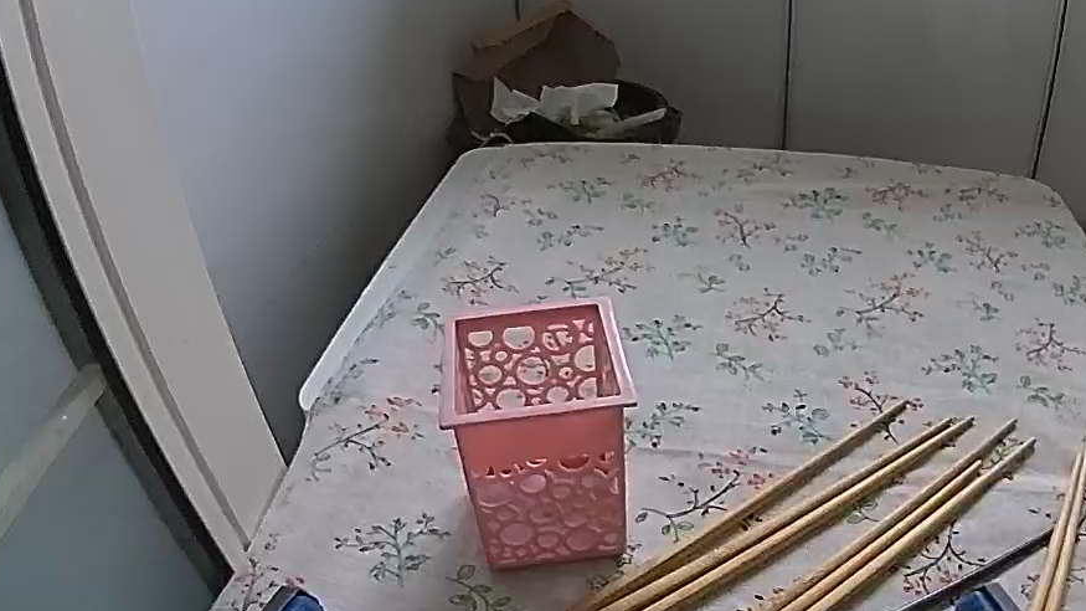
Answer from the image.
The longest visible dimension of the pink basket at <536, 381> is 120 mm.
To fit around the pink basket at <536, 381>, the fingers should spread 68 mm.
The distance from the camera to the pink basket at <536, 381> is 369 mm.
